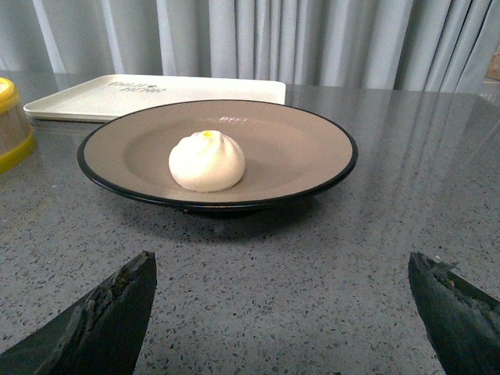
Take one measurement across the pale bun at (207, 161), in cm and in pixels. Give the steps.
Actual size ~ 5.7 cm
Edge pixels: (169, 161), (244, 161)
Apparent size = 244 - 169 = 75 px
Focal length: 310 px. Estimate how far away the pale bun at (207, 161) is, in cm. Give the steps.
Depth = focal length * actual size / apparent size = 310 * 5.7 / 75 = 23.6 cm
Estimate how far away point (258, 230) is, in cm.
23.2
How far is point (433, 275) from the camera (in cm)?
8.7
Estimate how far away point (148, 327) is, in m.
0.160
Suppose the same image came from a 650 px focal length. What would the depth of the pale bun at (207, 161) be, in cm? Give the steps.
Depth = focal length * actual size / apparent size = 650 * 5.7 / 75 = 49.4 cm
